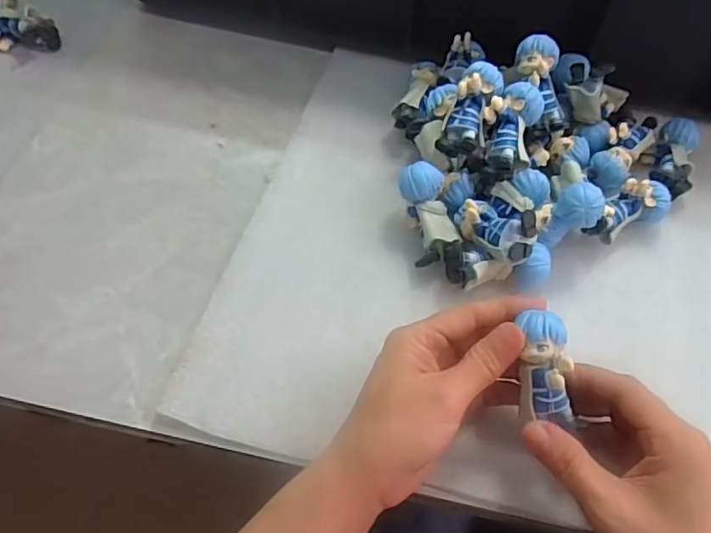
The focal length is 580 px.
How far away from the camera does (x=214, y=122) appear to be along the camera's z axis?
1.438 ft

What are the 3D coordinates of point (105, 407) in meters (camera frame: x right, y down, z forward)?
(-0.132, 0.077, 0.327)

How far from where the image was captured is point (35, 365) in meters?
0.345

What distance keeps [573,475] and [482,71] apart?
242mm

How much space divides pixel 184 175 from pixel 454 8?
22.3 cm

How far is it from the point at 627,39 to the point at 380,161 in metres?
0.195

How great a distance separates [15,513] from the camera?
179.8 cm

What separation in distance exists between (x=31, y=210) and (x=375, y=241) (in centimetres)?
22.2

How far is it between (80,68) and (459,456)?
0.394 meters

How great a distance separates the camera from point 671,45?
39.0 cm

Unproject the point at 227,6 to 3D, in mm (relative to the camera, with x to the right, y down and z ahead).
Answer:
(-96, -202, 475)

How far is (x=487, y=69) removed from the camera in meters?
0.357

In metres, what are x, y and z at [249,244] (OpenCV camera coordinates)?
(-0.064, -0.013, 0.373)

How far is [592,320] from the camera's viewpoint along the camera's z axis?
13.68 inches

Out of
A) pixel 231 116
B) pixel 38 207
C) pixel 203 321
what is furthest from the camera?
pixel 231 116

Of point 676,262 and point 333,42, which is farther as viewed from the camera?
point 333,42

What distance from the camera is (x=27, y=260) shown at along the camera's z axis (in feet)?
1.252

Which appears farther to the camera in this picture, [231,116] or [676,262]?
[231,116]

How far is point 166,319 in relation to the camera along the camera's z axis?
353 millimetres

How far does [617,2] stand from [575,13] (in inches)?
1.10

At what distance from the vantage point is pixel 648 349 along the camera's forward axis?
1.107 feet

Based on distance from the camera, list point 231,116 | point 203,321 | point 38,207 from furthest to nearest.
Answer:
point 231,116 → point 38,207 → point 203,321

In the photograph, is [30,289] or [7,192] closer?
[30,289]
